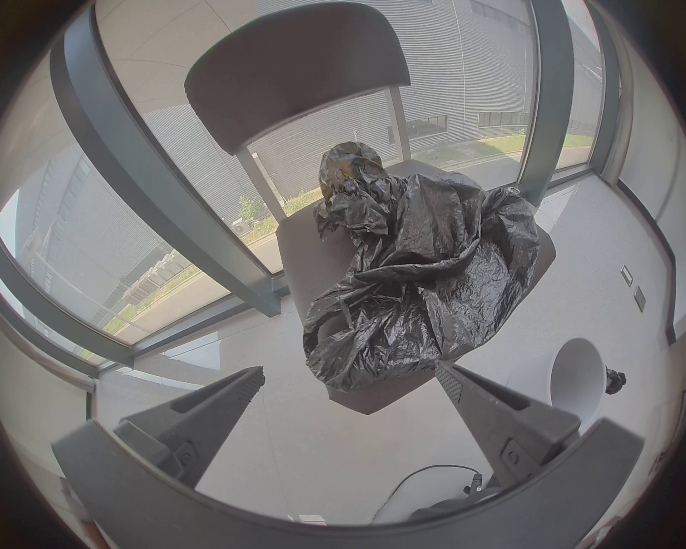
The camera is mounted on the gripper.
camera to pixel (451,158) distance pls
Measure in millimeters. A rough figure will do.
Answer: About 596 mm.
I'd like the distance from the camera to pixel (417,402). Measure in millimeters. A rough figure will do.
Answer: Depth: 467 mm.
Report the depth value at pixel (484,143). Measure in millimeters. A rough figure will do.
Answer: 551 mm or so.
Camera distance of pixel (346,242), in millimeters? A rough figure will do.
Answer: Roughly 290 mm.
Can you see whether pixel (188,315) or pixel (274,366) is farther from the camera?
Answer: pixel (188,315)
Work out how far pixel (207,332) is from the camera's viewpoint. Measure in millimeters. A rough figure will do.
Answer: I'd estimate 819 mm.
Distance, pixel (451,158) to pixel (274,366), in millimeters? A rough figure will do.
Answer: That's roughly 1073 mm.
